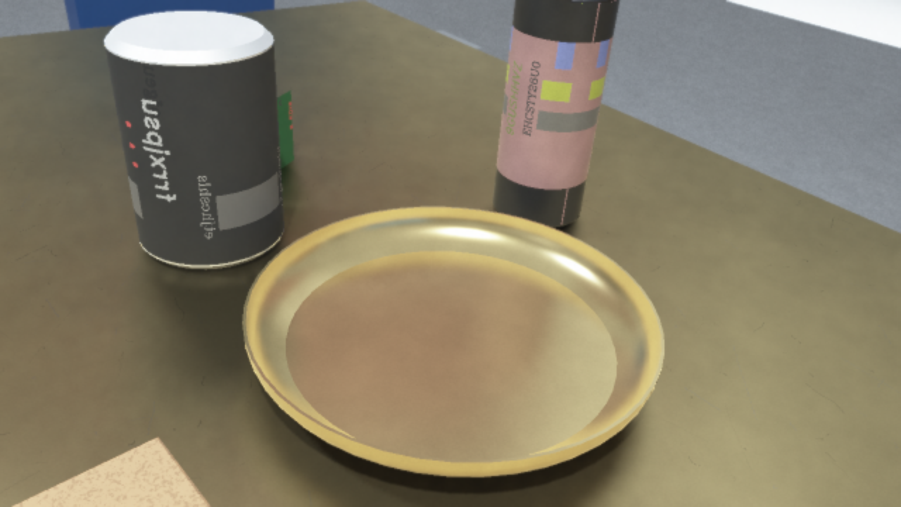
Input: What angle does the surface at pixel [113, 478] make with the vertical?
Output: approx. 90°
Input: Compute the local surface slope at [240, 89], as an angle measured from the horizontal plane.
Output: approx. 90°
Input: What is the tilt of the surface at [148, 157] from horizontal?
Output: approx. 90°
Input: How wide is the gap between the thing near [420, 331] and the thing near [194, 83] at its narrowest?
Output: approx. 2.7cm
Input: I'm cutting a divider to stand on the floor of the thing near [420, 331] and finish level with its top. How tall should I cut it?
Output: approx. 1.8cm
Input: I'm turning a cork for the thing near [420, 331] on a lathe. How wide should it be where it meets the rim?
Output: approx. 17.5cm
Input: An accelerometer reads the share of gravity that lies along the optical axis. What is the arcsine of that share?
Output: approx. 32°
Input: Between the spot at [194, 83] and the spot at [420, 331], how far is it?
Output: approx. 14.5cm
